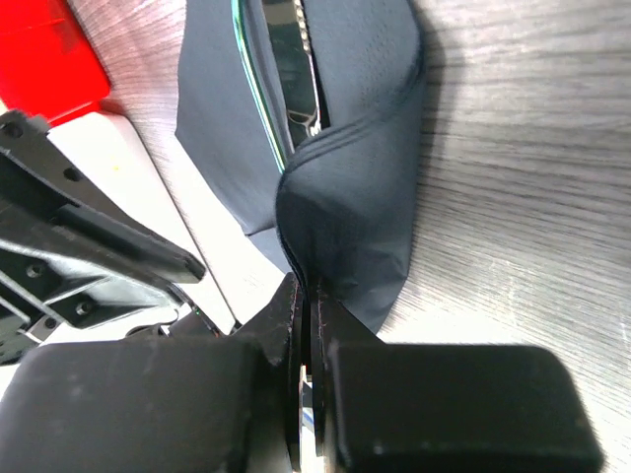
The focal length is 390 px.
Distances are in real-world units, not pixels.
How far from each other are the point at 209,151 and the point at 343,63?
14.3cm

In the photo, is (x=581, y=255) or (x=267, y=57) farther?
(x=267, y=57)

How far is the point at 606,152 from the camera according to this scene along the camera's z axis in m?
0.073

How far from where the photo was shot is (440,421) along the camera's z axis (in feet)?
0.100

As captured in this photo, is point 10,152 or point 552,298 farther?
point 10,152

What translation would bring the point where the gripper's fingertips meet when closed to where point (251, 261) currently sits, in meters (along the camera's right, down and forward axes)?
(-0.047, 0.002, 0.145)

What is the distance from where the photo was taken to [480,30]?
7.9 cm

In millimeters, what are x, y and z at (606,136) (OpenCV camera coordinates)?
(55, -19, 72)

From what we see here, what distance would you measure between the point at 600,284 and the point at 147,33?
0.236 meters

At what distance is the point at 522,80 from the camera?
0.078 metres

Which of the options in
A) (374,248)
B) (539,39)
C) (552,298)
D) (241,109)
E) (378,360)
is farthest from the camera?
(241,109)

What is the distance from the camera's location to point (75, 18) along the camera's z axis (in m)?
0.299

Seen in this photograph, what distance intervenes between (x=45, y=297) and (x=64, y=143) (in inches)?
8.06

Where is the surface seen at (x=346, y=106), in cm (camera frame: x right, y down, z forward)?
(0.9, -4.0, 11.8)

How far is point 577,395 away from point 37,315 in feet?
0.784

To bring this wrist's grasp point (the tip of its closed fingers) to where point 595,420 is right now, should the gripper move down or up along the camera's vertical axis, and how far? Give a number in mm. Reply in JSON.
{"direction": "down", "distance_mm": 37}

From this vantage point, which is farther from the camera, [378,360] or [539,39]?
[539,39]

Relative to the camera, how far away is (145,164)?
36.1 cm

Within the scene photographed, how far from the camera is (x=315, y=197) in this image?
11.6 cm

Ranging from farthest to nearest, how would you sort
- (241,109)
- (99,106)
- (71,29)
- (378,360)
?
(99,106)
(71,29)
(241,109)
(378,360)

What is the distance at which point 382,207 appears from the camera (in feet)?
0.389

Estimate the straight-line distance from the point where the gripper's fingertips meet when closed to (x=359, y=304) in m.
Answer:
0.021

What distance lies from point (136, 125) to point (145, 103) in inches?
2.37

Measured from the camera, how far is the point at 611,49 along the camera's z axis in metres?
0.065

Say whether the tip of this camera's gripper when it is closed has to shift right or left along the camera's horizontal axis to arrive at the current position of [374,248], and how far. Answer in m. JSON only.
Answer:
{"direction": "right", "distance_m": 0.022}

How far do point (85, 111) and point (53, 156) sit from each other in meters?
0.198

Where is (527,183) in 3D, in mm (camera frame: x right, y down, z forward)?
(49, -12, 89)
